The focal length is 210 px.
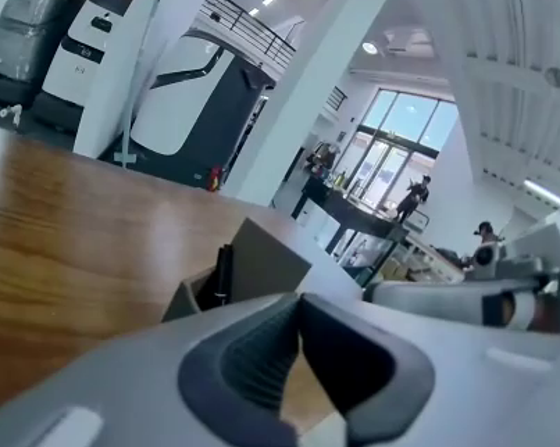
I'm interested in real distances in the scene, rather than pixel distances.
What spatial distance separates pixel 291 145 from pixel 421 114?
653.0cm

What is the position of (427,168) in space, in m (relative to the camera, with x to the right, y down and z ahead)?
(4.138, -1.434, 4.955)

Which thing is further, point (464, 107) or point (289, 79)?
point (464, 107)

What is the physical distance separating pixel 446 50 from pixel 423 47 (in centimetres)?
442.8

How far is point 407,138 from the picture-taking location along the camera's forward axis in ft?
17.57

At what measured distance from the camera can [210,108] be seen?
114.4cm

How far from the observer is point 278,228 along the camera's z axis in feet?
2.22

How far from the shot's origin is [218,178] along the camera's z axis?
54.08 inches

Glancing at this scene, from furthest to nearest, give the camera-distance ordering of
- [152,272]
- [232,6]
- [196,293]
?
1. [232,6]
2. [152,272]
3. [196,293]

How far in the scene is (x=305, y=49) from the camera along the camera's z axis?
2.864 feet

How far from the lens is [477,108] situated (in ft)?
6.49

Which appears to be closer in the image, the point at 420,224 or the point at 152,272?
the point at 152,272

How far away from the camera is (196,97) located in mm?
1084

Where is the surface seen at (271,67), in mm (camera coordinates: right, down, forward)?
(-310, -4720, 5289)

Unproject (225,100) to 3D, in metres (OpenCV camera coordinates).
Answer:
(-0.351, -0.759, 1.151)

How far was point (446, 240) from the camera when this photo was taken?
4.18 meters

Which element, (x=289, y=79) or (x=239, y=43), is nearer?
(x=289, y=79)

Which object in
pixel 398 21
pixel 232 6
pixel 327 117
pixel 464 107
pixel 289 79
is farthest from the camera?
pixel 327 117

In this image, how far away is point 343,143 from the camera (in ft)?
21.38

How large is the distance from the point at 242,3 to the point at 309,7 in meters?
2.09

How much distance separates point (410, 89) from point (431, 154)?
96.17 inches

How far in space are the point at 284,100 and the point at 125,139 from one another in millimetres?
833

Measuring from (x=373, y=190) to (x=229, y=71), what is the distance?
19.598 ft
